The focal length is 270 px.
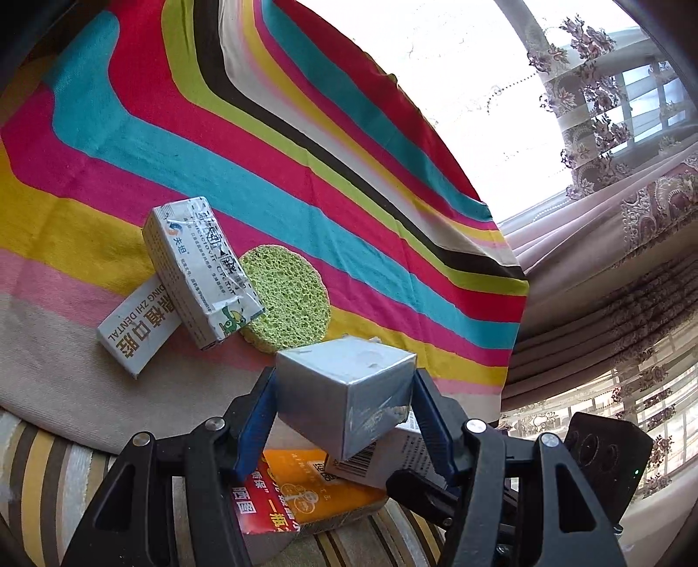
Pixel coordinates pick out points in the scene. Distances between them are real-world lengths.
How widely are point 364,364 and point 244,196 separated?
17.7cm

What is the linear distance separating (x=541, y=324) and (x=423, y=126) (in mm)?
981

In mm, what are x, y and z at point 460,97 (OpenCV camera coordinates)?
(272, -475, 448)

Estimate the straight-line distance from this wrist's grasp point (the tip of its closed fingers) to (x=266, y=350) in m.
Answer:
0.055

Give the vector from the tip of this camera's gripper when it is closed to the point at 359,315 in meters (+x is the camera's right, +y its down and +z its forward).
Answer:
(0.015, -0.022, 0.122)

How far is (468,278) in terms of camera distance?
575mm

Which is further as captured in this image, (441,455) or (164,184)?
(164,184)

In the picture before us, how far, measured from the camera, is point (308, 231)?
9.61 inches

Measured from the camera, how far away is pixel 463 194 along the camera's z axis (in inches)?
25.97

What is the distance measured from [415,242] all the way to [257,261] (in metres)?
0.351

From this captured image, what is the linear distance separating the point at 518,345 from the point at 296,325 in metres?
1.202

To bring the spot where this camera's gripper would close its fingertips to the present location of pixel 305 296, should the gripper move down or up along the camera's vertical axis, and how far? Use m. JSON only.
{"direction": "up", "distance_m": 0.038}

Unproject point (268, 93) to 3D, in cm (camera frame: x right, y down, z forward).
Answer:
(-10.8, -30.1, 29.2)

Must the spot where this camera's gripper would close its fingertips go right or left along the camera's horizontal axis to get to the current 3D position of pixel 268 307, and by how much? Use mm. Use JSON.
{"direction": "left", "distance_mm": 46}

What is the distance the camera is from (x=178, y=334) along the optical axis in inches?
4.99

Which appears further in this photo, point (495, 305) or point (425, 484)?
point (495, 305)

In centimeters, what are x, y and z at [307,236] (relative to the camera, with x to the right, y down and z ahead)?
(-3.4, -6.0, 24.1)

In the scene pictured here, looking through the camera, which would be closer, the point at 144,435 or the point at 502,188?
the point at 144,435

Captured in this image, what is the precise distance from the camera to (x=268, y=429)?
0.303ft

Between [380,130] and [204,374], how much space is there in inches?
21.87

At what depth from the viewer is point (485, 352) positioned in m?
0.551

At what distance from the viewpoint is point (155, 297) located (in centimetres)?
10.9

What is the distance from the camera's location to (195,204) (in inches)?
4.57

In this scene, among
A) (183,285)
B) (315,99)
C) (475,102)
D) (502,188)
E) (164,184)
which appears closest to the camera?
(183,285)

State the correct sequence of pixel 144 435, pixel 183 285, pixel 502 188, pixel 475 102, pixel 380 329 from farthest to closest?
pixel 502 188
pixel 475 102
pixel 380 329
pixel 183 285
pixel 144 435

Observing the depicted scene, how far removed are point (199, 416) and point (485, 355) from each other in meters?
0.589

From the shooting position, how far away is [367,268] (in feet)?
0.972
